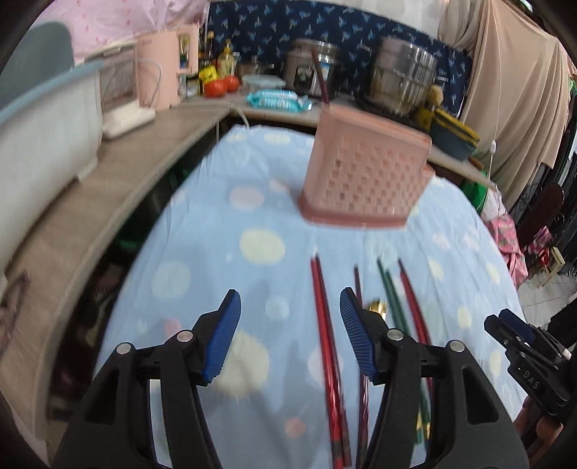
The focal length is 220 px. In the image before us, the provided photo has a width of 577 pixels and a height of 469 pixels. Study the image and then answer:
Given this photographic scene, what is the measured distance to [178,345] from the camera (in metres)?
0.067

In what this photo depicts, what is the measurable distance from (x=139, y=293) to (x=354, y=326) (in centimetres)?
21.0

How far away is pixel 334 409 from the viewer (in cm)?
14.6

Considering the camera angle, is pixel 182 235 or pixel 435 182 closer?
pixel 182 235

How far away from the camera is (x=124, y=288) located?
0.620ft

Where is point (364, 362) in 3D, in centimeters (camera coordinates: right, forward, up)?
(3.0, 7.3, -5.0)

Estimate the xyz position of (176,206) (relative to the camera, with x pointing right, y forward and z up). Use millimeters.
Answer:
(-156, 278, 38)

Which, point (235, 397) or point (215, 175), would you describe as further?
point (215, 175)

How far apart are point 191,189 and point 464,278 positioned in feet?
1.493

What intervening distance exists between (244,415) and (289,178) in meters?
0.332

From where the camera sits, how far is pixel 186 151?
35.8cm

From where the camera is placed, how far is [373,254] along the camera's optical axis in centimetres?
27.9

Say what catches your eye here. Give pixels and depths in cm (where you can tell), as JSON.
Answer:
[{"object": "white bin", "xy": [43, 126]}, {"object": "dark red chopstick", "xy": [321, 79]}, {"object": "gold spoon", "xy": [377, 307]}, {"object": "pink perforated utensil holder", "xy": [364, 173], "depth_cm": 24.6}]

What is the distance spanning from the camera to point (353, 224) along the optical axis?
0.303m

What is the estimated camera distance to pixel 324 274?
0.246 metres

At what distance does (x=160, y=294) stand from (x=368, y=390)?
0.737 ft

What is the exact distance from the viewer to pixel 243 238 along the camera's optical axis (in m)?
0.260

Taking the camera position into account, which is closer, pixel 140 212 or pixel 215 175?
pixel 140 212
